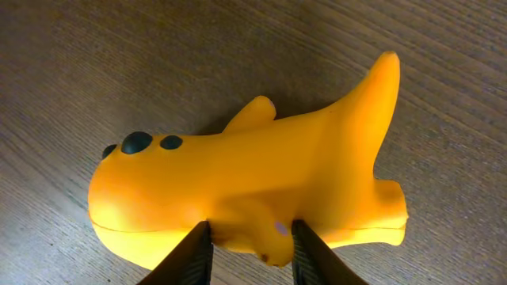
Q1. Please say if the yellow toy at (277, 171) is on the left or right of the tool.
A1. Confirmed: right.

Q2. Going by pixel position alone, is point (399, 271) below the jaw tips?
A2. Yes.

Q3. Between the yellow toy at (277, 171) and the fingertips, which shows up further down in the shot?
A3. In the shot, the fingertips appear further down.

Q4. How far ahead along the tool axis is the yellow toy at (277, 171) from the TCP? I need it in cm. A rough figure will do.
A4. Estimated 2 centimetres.

